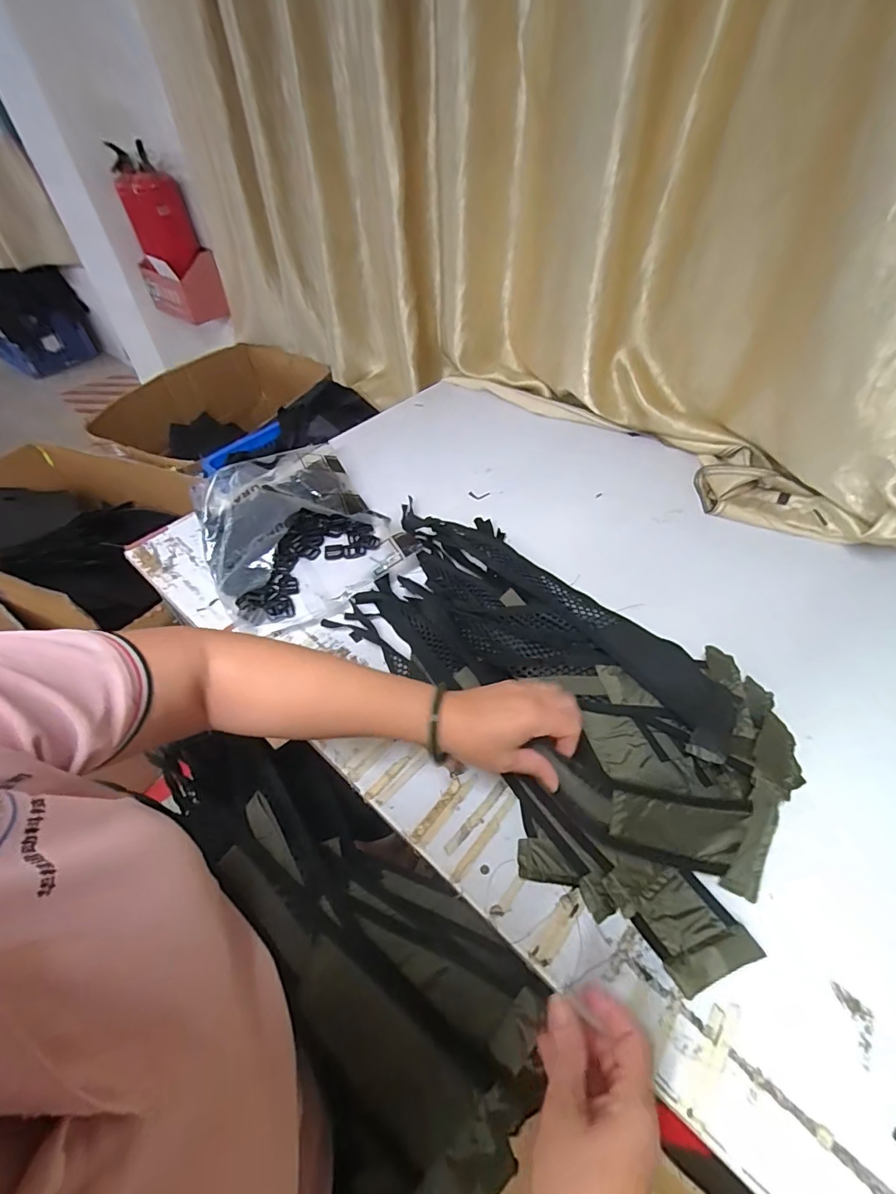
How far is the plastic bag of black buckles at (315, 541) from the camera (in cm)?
71.1
